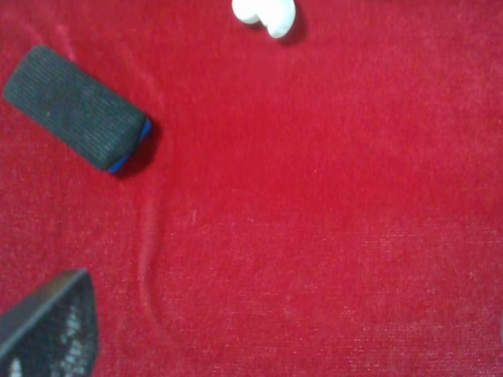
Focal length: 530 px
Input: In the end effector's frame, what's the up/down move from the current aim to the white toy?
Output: Roughly 34 mm up.
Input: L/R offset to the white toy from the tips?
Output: About 17 mm to the left.
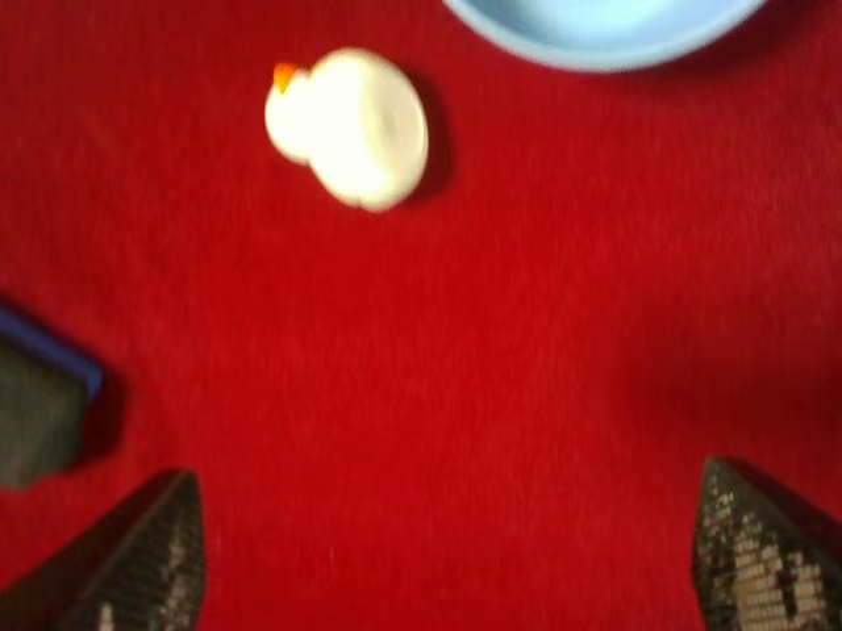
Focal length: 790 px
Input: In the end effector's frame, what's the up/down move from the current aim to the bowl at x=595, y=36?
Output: Roughly 60 mm up.
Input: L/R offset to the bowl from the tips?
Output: About 52 mm to the right.
